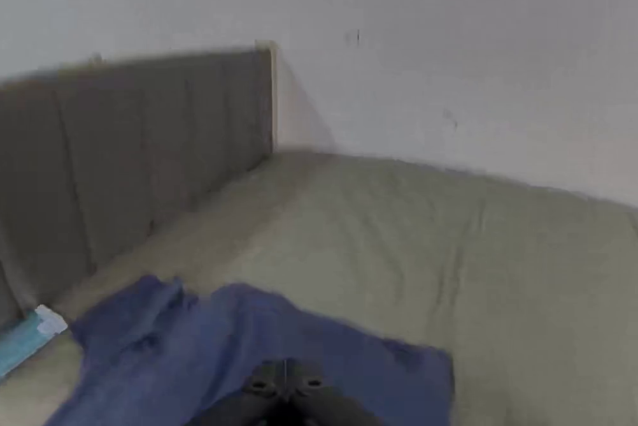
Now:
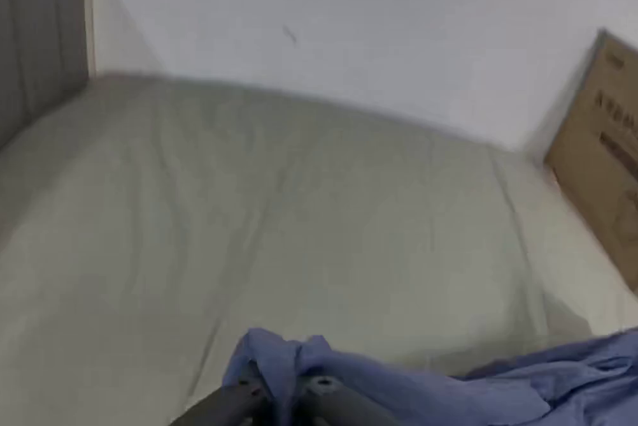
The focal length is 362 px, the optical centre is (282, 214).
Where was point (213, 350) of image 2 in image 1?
[438, 350]
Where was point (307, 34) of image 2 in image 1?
[465, 115]
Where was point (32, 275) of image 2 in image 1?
[266, 290]
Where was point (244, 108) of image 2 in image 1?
[417, 179]
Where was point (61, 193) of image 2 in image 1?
[279, 233]
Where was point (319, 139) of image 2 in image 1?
[486, 204]
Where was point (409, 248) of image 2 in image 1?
[575, 284]
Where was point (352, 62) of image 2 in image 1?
[504, 138]
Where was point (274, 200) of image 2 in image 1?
[462, 247]
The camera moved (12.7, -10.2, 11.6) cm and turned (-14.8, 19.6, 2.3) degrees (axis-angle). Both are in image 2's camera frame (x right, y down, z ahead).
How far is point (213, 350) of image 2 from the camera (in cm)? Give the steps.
In image 1: (438, 350)
Lens distortion: too large to triangulate
Estimated depth ≈ 38.9 cm
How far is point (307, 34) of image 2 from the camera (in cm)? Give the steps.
In image 1: (465, 115)
Lens distortion: too large to triangulate
Estimated depth ≈ 89.4 cm
